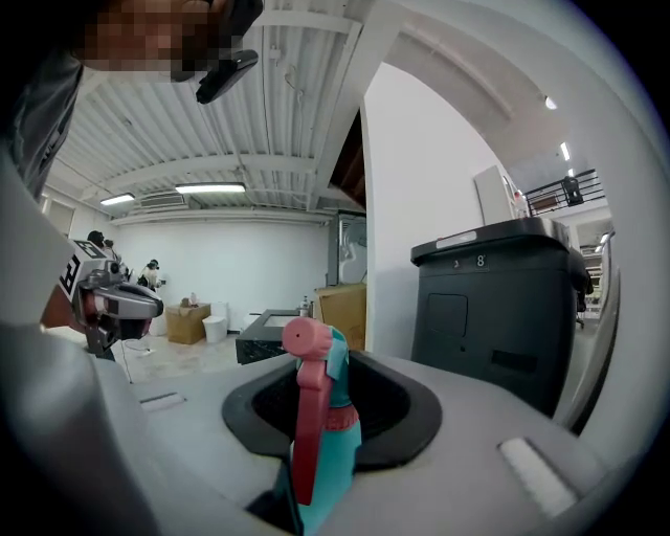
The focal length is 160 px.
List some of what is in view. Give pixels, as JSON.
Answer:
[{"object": "bottle", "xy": [313, 429]}]

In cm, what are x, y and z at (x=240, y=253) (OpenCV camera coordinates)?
(-205.7, -32.8, 306.4)

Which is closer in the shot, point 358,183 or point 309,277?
point 358,183

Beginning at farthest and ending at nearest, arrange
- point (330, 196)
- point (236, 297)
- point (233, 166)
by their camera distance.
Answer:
1. point (236, 297)
2. point (330, 196)
3. point (233, 166)

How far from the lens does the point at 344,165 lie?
1989 mm

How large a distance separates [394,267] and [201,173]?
3.22m

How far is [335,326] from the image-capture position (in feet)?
2.70

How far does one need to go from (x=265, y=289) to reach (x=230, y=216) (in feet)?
5.58

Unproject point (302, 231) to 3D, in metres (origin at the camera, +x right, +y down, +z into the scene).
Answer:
(-0.782, -0.849, 3.487)

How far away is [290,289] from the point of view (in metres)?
3.28

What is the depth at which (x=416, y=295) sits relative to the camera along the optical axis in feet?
2.60

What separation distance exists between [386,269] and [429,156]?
1018 mm

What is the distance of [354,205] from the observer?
2.98 m

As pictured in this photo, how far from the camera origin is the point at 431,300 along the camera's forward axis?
497mm

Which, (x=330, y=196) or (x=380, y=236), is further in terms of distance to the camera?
(x=330, y=196)

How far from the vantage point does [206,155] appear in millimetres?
1588

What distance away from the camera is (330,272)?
77.32 inches

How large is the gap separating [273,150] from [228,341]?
10.789ft
